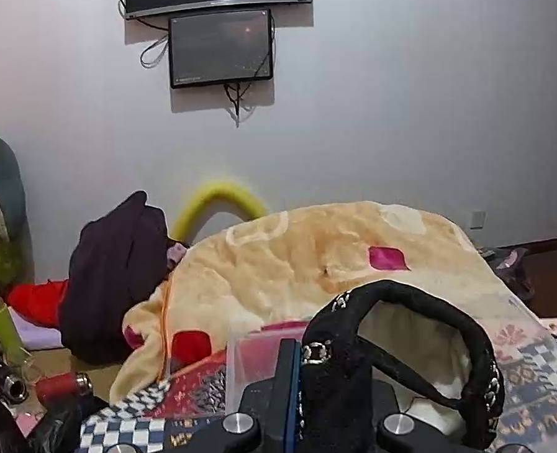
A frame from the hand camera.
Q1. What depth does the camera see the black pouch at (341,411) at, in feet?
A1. 0.3

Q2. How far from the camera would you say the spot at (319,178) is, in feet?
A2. 5.3

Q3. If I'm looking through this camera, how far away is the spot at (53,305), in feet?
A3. 2.9

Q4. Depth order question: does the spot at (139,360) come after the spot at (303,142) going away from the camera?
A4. No.

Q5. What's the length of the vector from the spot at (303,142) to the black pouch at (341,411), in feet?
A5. 5.1

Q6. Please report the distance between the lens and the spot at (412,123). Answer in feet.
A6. 5.2

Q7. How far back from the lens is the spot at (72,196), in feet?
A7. 4.9

